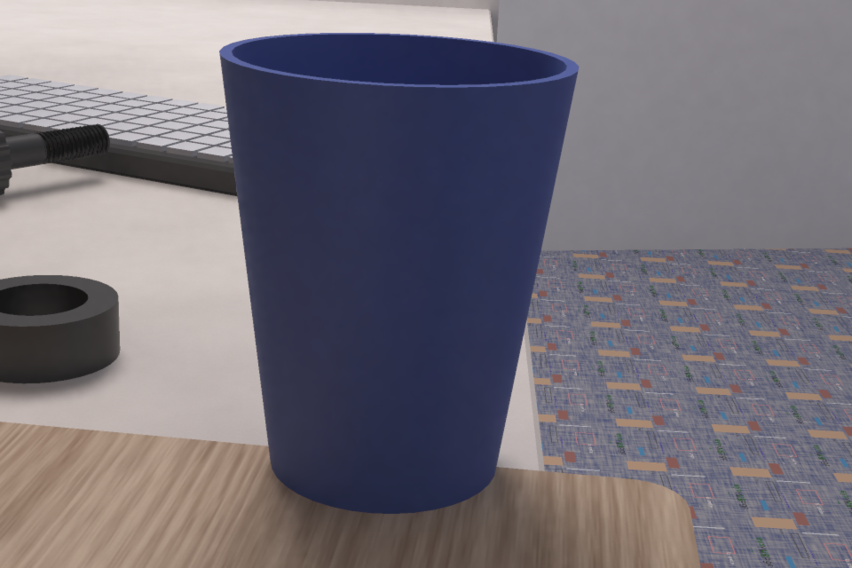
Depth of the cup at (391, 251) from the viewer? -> About 29.5 centimeters
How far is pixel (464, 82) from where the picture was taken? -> About 35.9 centimeters
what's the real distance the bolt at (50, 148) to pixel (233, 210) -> About 9.8 centimeters
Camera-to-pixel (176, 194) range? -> About 62.5 centimeters
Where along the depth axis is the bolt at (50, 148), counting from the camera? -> About 61.8 centimeters
